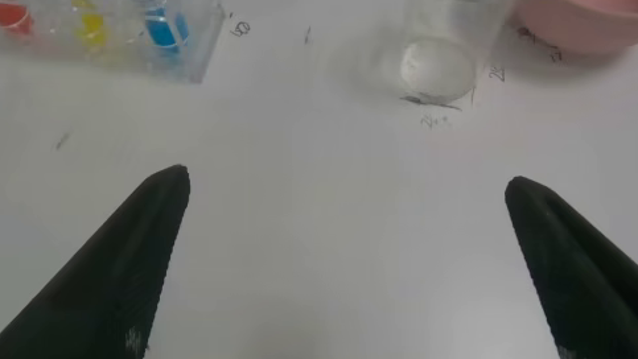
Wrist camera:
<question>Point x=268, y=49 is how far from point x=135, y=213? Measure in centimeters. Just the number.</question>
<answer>32.5</answer>
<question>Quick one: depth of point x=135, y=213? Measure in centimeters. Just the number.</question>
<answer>9.3</answer>
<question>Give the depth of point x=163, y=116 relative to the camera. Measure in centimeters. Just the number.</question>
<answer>36.3</answer>
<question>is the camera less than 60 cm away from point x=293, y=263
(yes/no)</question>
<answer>Yes</answer>
